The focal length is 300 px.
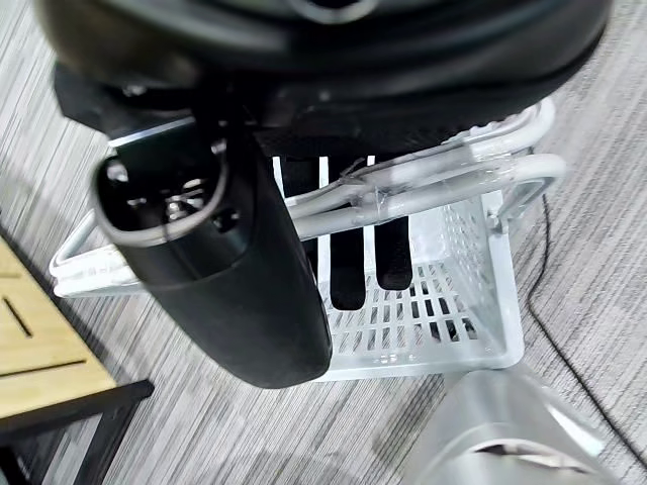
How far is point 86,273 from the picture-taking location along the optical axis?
157 millimetres

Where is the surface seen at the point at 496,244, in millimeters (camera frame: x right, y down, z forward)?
(124, -5, 218)

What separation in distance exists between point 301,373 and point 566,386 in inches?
23.96

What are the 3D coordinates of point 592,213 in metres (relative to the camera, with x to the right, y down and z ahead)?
(0.448, -0.062, 0.507)

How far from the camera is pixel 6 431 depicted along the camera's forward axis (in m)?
0.560

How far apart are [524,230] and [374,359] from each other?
1.390ft

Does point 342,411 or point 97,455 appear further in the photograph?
point 97,455

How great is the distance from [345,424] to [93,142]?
4.152 feet

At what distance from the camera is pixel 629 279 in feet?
1.573

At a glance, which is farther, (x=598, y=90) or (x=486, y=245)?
(x=598, y=90)

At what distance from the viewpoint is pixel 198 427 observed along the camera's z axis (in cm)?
79.0

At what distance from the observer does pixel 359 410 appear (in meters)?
0.630

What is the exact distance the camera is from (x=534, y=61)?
46mm

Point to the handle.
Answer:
[405, 196]

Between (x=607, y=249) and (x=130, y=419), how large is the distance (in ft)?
3.932

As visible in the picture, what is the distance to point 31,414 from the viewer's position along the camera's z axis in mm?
618

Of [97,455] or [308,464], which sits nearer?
[308,464]

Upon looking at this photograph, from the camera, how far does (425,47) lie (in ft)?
0.137
